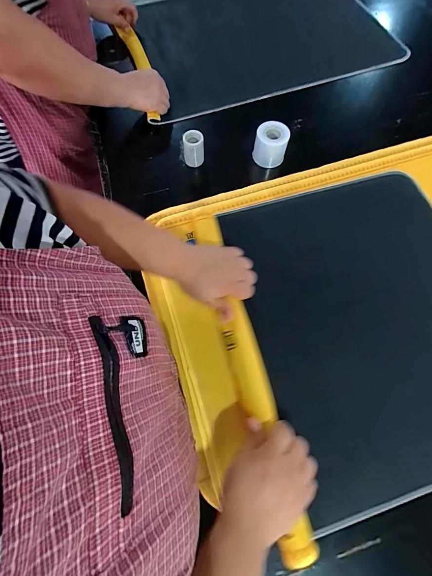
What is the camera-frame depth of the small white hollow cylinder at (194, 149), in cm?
61.6
